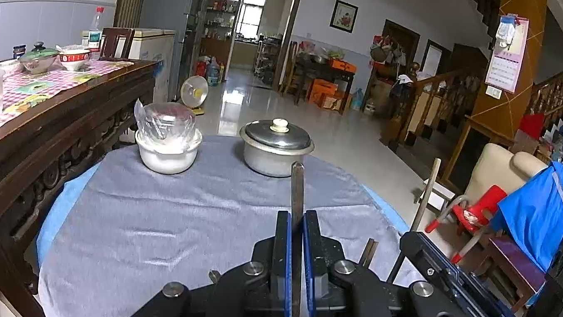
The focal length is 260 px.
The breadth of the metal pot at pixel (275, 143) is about 19.8 cm.
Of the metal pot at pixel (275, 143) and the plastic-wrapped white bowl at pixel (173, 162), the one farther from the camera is the metal pot.
